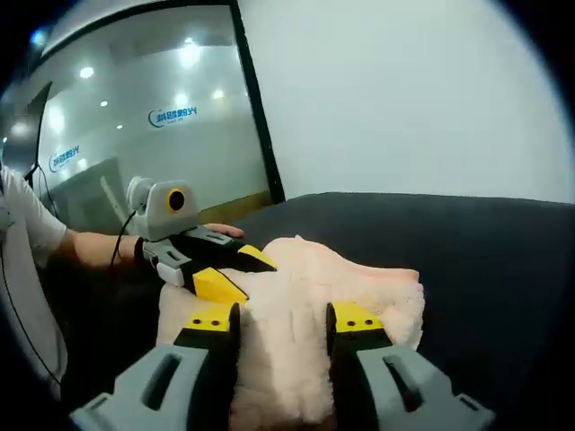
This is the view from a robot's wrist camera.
the point at [369, 136] or the point at [253, 215] farther away: the point at [253, 215]
the point at [164, 109]/the point at [383, 240] farther from lens: the point at [164, 109]
3D distance between the point at [383, 240] and the point at [218, 282]: 8.4 in
the point at [195, 306] z-depth: 5.4 in
front-most of the point at [202, 321], the point at [218, 282]: the point at [202, 321]
